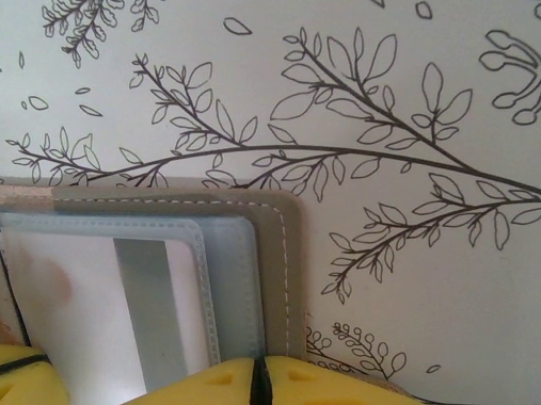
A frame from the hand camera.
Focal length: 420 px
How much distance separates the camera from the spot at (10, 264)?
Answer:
It's about 9.8 cm away.
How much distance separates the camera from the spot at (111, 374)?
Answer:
It's about 10.0 cm away.
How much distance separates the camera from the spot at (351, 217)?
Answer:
It's about 8.2 cm away.
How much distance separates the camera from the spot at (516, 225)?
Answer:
It's about 7.4 cm away.
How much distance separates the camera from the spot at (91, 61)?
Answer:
It's about 8.7 cm away.
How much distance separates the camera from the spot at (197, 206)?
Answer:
It's about 8.9 cm away.
